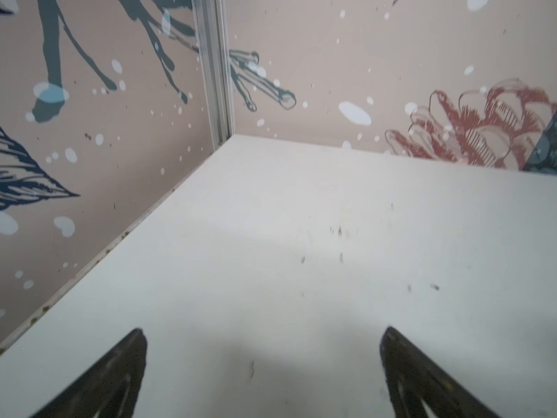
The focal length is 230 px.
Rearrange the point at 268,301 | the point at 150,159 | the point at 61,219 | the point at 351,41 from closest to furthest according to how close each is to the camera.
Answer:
the point at 268,301, the point at 61,219, the point at 150,159, the point at 351,41

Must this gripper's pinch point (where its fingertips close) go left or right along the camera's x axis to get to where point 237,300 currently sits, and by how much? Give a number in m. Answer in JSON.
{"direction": "left", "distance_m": 0.029}

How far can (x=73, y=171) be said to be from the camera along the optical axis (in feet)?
0.82

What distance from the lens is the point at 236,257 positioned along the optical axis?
24.6 cm

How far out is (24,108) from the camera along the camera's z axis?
0.20 meters

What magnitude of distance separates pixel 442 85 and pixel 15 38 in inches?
21.23

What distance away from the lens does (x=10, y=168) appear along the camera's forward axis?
19.8 cm

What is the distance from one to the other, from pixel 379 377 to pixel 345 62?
42.4 cm

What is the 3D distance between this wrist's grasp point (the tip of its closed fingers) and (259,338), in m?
0.10

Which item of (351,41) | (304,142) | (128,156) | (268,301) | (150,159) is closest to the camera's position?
(268,301)

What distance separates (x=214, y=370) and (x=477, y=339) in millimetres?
202

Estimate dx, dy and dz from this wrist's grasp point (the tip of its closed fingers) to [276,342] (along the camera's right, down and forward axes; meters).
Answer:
(0.005, 0.049, 0.091)

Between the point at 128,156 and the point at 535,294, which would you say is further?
the point at 128,156

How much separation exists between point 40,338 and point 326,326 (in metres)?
0.23

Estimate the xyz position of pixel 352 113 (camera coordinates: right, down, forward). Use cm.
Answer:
(13.6, -16.8, 44.9)

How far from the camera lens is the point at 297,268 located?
239 mm

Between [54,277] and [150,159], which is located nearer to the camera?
[54,277]

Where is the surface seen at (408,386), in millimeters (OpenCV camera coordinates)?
(43, 55, 83)

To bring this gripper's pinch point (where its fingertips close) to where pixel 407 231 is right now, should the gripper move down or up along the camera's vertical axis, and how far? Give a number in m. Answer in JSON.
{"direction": "up", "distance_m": 0.025}

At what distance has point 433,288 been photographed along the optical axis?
228 millimetres

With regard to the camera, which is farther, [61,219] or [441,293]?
[61,219]

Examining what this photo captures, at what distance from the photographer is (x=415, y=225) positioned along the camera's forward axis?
0.958 ft

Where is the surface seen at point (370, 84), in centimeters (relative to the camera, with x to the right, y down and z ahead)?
(15.9, -20.3, 41.9)

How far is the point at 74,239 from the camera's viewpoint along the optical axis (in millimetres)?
266

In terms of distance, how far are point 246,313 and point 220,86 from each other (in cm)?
41.8

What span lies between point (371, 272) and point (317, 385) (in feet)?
0.36

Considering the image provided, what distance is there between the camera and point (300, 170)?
1.257 ft
